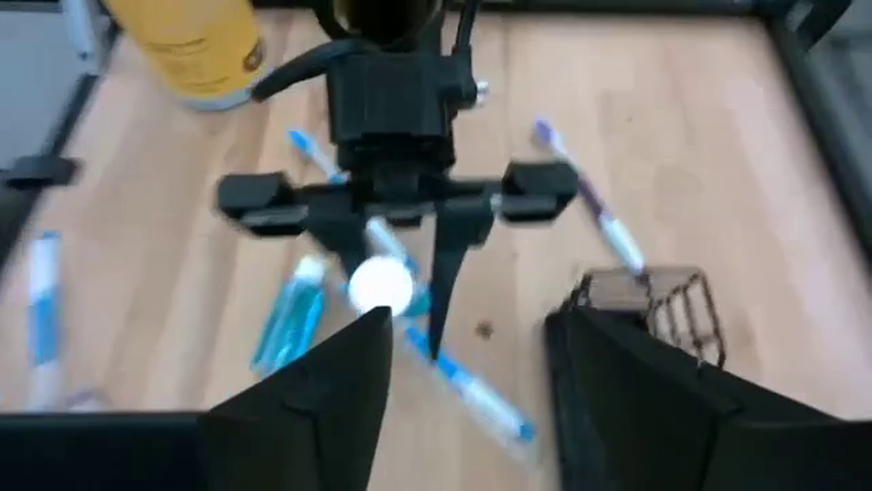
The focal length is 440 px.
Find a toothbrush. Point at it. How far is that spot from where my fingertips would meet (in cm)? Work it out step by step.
Where the fingertips would meet: at (481, 322), depth ~ 10.9 cm
Toothbrush: at (549, 138), depth ~ 41.5 cm
Ahead = object depth - fingertip depth = 41.5 - 10.9 = 30.6 cm
Right of the fingertips ~ 9.4 cm
Down from the fingertips ~ -12.2 cm
Distance = sqrt(ahead**2 + right**2 + down**2) = sqrt(30.6**2 + 9.4**2 + (-12.2)**2) = 34.3 cm
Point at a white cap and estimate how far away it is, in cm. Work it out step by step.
Location: (383, 281)
Edge pixels: (350, 281), (413, 288)
Apparent size = sqrt((413 - 350)**2 + (288 - 281)**2) = 63 px
Physical size ~ 2.2 cm
Distance = focal length * physical size / apparent size = 440 * 2.2 / 63 = 15.4 cm
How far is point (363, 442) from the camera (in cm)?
8.0
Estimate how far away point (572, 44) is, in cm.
48.2
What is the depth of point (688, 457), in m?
0.063
